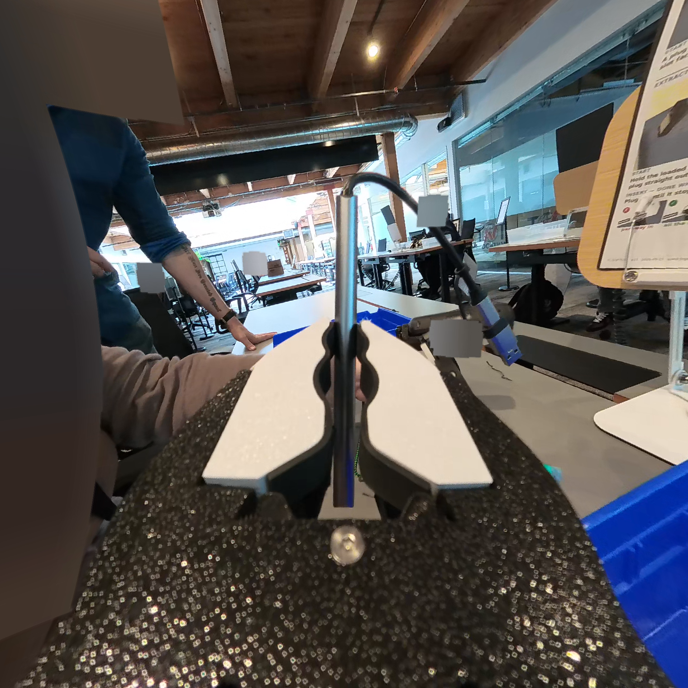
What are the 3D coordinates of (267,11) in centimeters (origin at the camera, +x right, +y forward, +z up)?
(-80.7, 303.0, 349.3)

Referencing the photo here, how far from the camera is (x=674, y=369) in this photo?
1.192 feet

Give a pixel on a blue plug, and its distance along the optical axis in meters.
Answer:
(502, 337), 0.326 meters

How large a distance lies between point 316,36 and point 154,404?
4.93m

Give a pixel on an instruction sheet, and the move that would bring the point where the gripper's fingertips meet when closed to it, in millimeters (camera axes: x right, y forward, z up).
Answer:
(648, 141), offset (345, 184, 220)

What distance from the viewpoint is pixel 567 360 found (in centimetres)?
50.6

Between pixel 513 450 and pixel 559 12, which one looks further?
pixel 559 12

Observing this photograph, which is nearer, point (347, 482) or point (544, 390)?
point (347, 482)

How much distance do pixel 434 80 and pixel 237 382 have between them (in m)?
6.81

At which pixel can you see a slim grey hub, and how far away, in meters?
[345, 297], 0.123 meters

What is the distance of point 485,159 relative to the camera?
15.892 feet

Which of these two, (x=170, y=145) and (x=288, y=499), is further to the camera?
(x=170, y=145)

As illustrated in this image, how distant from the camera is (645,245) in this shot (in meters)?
0.33

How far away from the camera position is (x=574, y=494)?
0.27 m

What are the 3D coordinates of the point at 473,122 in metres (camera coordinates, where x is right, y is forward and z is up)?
(2.148, 4.799, 3.679)

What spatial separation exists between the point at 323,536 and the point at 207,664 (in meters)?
0.02

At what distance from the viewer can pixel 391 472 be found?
6.8 centimetres

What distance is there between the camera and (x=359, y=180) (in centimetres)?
12.5

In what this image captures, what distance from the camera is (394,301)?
123.3 cm

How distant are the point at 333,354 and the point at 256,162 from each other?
227.64 inches
